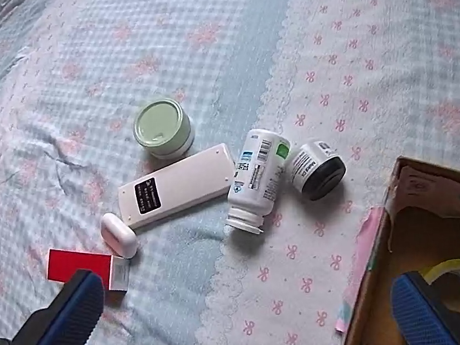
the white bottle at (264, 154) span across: 1.9 inches
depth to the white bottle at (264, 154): 14.0 inches
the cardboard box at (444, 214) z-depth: 12.1 inches
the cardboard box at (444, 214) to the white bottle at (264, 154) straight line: 7.8 inches
